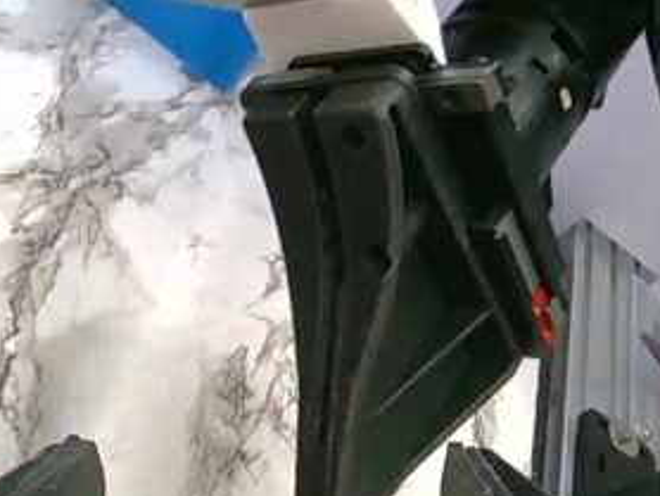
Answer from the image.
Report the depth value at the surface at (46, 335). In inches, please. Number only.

16.9

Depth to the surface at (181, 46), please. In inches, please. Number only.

23.7

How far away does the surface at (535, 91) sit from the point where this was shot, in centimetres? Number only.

27.7

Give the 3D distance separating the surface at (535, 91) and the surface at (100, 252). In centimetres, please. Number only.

27.3

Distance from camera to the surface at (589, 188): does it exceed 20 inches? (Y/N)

Y

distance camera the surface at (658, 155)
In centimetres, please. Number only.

75.4

